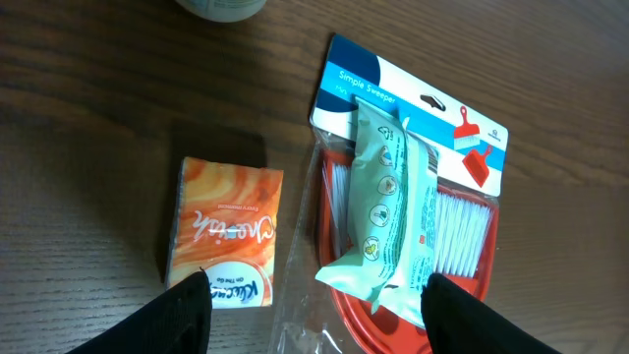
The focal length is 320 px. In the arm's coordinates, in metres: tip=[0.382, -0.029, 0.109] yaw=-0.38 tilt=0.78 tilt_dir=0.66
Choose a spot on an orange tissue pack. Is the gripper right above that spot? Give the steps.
Orange tissue pack: at (225, 236)
Going straight down, the gripper lands at: (246, 268)
Error right in the image ≈ -0.012 m
Error up in the image ≈ 0.016 m
Image right, in the arm's axes = (cos(yaw), sin(yaw)) = (cos(-0.38), sin(-0.38)) = (0.929, -0.371)
Image up, in the arm's axes = (-sin(yaw), cos(yaw)) = (0.371, 0.929)
Move = error right × image right + error up × image up = -0.012 × (0.929, -0.371) + 0.016 × (0.371, 0.929) = (-0.005, 0.019) m
Goal = tip + move = (0.382, -0.029) + (-0.005, 0.019) = (0.377, -0.010) m
Length of the move = √((-0.005)² + 0.019²) = 0.01965 m
Lined up (within 0.02 m)? 0.01965 < 0.02, so yes
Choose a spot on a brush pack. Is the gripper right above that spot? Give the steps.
Brush pack: at (462, 234)
Going straight down, the gripper lands at: (246, 268)
Error right in the image ≈ 0.176 m
Error up in the image ≈ 0.021 m
Image right, in the arm's axes = (cos(yaw), sin(yaw)) = (cos(-0.38), sin(-0.38)) = (0.929, -0.371)
Image up, in the arm's axes = (-sin(yaw), cos(yaw)) = (0.371, 0.929)
Move = error right × image right + error up × image up = 0.176 × (0.929, -0.371) + 0.021 × (0.371, 0.929) = (0.171, -0.046) m
Goal = tip + move = (0.382, -0.029) + (0.171, -0.046) = (0.553, -0.075) m
Length of the move = √(0.171² + (-0.046)²) = 0.177 m
Lined up (within 0.02 m)? 0.177 ≥ 0.02, so no
